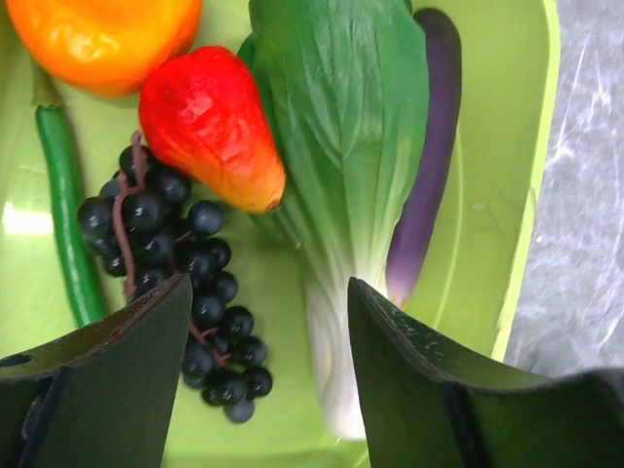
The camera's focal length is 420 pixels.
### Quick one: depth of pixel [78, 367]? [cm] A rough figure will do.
Roughly 7 centimetres.

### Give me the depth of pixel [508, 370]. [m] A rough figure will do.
Roughly 0.08 metres.

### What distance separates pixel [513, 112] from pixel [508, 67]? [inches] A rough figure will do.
Roughly 1 inch.

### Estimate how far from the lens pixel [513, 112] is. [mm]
Roughly 241 millimetres.

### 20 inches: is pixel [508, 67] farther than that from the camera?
No.

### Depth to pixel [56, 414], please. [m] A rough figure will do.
Roughly 0.06 metres.

